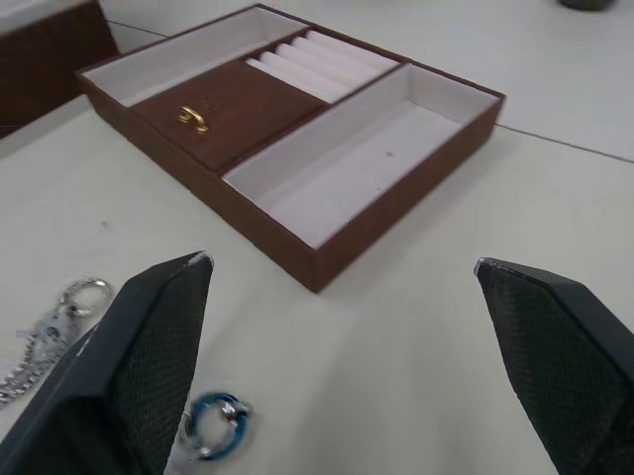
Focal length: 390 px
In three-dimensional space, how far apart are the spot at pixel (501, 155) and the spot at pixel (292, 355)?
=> 16.9 centimeters
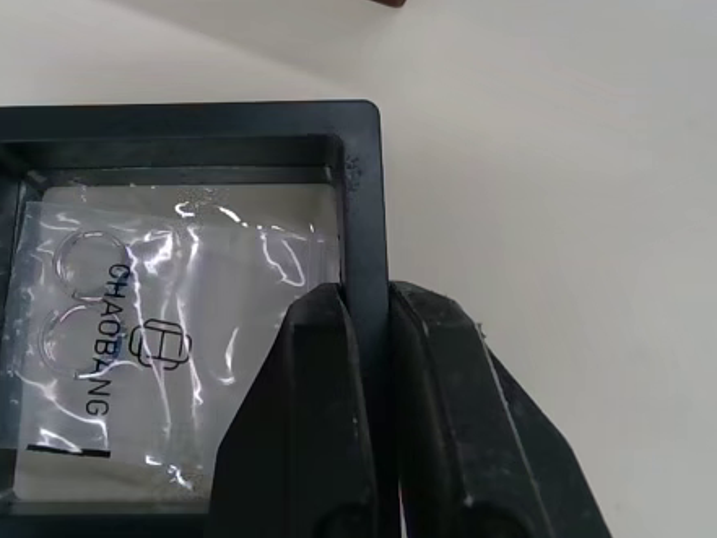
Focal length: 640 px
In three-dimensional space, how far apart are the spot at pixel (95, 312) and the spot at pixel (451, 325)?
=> 5.4 centimeters
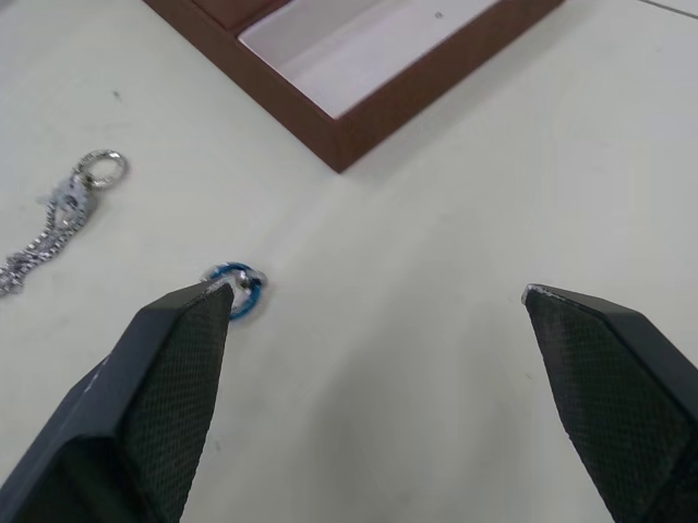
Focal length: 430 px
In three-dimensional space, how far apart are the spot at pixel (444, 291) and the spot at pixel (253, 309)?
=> 6.5 centimeters
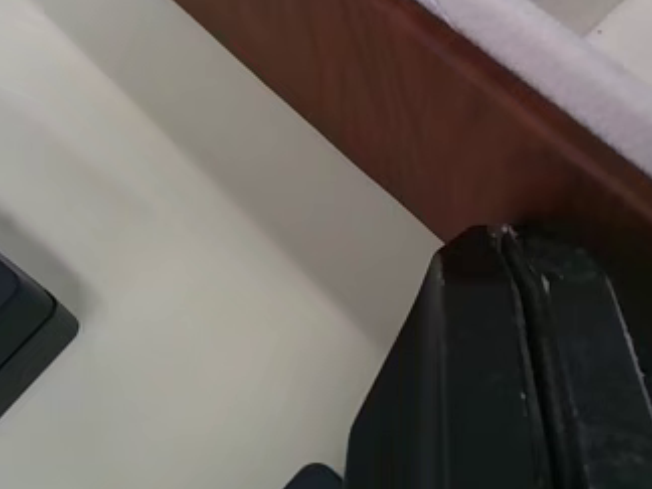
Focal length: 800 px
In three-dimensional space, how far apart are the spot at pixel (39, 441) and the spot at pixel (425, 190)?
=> 6.9 centimeters
